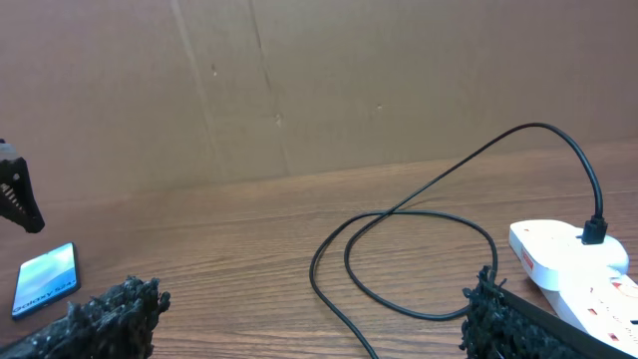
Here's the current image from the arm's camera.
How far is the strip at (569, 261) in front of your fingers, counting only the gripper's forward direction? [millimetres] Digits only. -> 140
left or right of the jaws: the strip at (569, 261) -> right
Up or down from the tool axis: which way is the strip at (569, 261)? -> down
